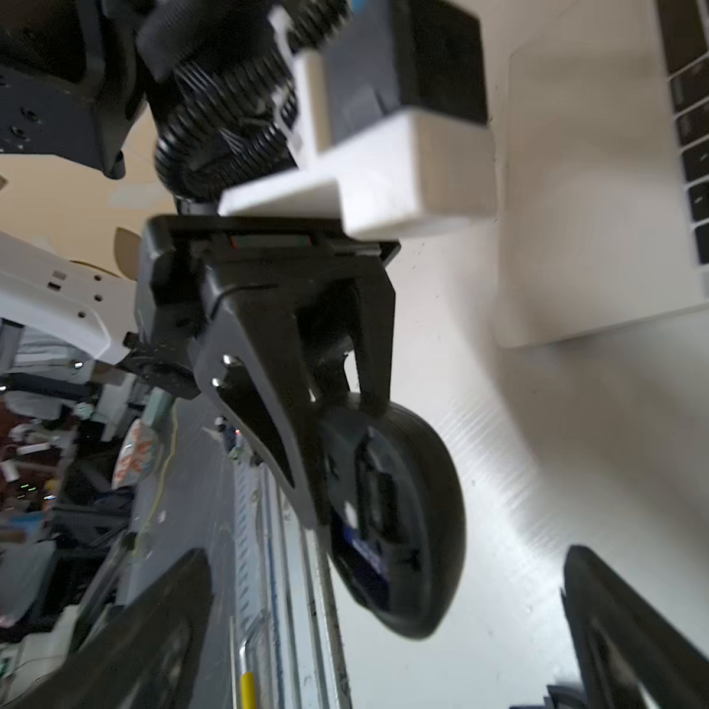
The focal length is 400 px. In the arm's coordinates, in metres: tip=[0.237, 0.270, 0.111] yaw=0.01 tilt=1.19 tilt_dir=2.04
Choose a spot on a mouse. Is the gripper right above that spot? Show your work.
Mouse: pixel (389, 522)
Going straight down, the gripper lands at: (405, 578)
Error right in the image ≈ 0.000 m
Error up in the image ≈ 0.012 m
Image right, in the arm's axes = (cos(yaw), sin(yaw)) = (cos(0.01), sin(0.01)) = (1.000, 0.010)
Image up, in the arm's axes = (-sin(yaw), cos(yaw)) = (-0.010, 1.000)
Move = error right * image right + error up * image up = 0.000 * (1.000, 0.010) + 0.012 * (-0.010, 1.000) = (0.000, 0.012) m
New position = tip + move = (0.237, 0.270) + (0.000, 0.012) = (0.237, 0.282) m
Length of the move = sqrt(0.000^2 + 0.012^2) = 0.012 m
Lined up (within 0.02 m)? 0.012 < 0.02, so yes
